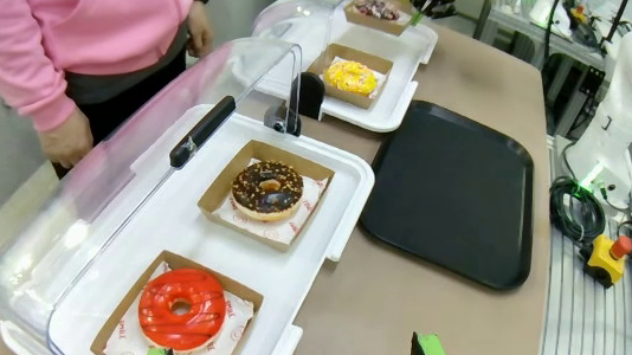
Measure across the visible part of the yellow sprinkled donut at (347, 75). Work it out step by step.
True size ≈ 9.0 cm
Edge pixels: (326, 71), (376, 81)
Apparent size = √((376 − 326)² + (81 − 71)²) = 51 px
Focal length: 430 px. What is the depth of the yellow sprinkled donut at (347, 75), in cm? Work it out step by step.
Distance from the camera = focal length × true size ÷ apparent size = 430 × 9.0 ÷ 51 = 75.9 cm
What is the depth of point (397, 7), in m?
0.85
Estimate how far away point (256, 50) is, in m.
0.48
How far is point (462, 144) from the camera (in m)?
0.68
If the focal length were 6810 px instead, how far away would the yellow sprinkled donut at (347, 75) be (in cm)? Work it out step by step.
Distance from the camera = focal length × true size ÷ apparent size = 6810 × 9.0 ÷ 51 = 1201.8 cm
